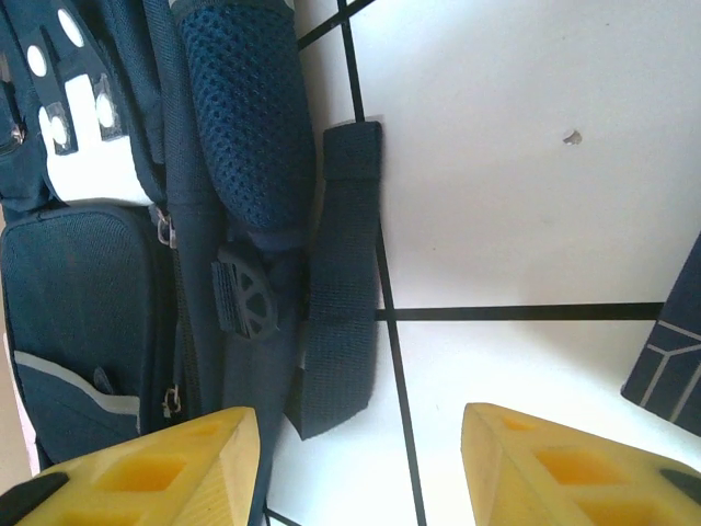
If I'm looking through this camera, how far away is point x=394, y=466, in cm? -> Depth: 15.2 centimetres.
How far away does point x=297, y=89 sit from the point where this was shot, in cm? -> About 13.5 centimetres.
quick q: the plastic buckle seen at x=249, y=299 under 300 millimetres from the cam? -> yes
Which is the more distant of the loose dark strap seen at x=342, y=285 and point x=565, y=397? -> The loose dark strap seen at x=342, y=285, I'd say.
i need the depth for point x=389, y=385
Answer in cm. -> Its depth is about 14.8 centimetres.
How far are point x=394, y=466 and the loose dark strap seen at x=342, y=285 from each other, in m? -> About 0.067 metres, straight-line.
